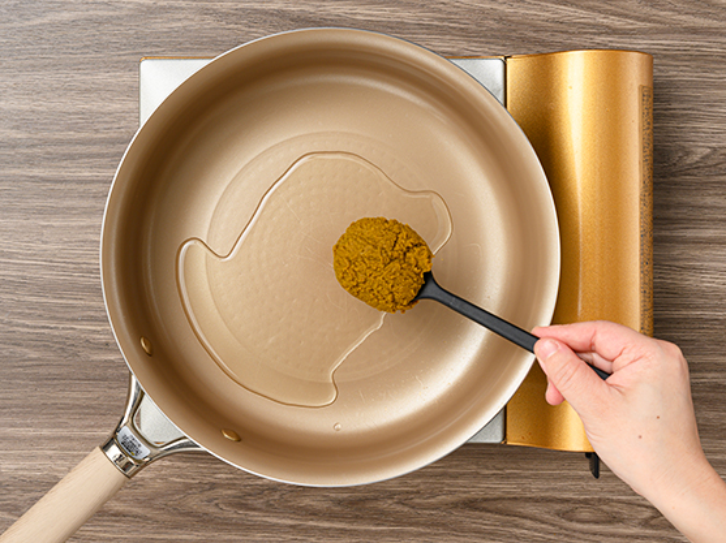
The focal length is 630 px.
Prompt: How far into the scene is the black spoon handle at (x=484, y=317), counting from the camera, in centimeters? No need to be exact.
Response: approx. 38 centimeters

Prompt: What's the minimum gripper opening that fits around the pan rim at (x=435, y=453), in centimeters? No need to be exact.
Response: approx. 27 centimeters

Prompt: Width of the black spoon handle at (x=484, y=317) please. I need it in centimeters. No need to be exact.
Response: approx. 1 centimeter

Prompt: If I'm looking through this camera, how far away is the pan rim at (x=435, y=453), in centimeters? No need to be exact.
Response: approx. 38 centimeters

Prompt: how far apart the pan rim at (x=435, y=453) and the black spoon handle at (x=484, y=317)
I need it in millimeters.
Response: approx. 87 millimeters

